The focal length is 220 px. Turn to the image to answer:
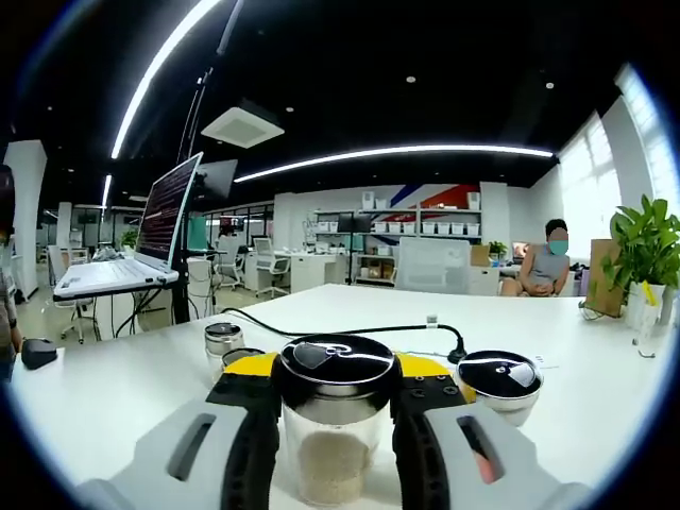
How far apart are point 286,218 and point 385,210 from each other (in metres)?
2.480

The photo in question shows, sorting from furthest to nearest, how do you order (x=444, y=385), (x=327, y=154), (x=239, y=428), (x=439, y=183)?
1. (x=439, y=183)
2. (x=327, y=154)
3. (x=444, y=385)
4. (x=239, y=428)

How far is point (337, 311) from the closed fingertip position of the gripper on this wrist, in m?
0.495

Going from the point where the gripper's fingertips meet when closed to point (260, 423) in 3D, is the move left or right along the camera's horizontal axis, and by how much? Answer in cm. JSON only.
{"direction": "left", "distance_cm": 3.6}

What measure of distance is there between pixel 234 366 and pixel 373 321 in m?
0.488

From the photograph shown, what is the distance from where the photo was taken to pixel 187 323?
0.408 meters

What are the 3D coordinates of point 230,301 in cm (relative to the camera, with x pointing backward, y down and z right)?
(-306.1, 71.5, -164.0)

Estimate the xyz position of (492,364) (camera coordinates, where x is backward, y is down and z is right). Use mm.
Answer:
(-90, 61, 84)

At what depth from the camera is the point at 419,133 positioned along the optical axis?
301.5 cm

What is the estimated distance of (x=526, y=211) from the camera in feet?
11.858

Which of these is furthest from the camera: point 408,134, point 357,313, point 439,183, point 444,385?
point 439,183

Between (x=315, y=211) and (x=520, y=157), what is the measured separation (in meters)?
4.893

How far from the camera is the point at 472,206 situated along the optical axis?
423.9cm

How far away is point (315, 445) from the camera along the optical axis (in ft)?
0.266

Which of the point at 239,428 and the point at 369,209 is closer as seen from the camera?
the point at 239,428

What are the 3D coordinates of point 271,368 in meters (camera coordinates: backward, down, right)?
(-0.087, 0.051, -0.030)

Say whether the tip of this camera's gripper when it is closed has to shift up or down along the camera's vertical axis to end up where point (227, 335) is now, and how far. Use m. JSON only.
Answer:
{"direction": "down", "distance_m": 0.030}

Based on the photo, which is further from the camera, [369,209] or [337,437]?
[369,209]

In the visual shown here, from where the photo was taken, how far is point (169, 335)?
0.330m

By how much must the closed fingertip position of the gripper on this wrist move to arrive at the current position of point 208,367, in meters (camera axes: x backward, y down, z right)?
(-0.137, 0.115, -0.206)

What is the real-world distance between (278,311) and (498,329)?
575mm

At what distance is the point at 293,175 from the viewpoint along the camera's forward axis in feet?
17.485

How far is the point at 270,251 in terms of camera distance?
12.162 feet

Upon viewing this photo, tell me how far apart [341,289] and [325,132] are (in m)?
3.069

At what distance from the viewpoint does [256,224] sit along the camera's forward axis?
5.588 meters

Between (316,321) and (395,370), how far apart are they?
45.5cm

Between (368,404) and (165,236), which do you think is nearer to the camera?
(368,404)
